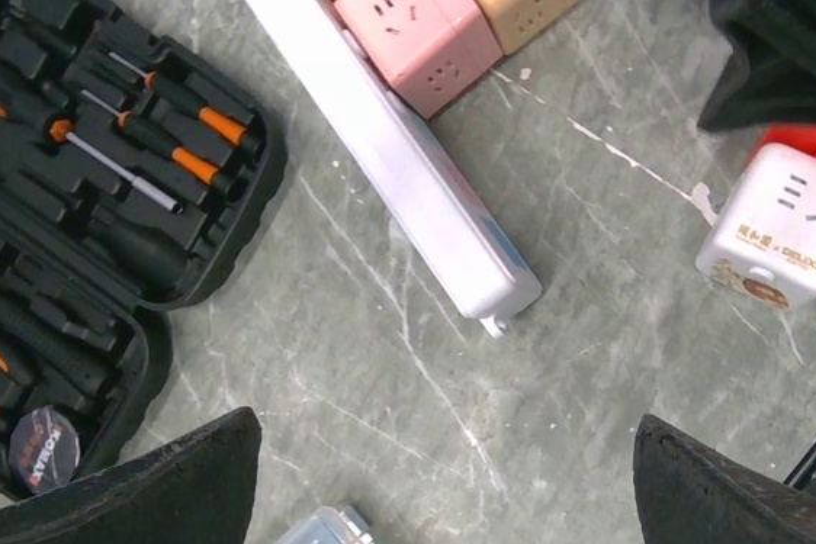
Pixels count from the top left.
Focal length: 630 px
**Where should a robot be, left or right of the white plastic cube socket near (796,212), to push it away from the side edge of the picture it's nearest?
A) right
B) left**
A

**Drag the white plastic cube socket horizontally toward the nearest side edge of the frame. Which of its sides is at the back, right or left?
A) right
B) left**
B

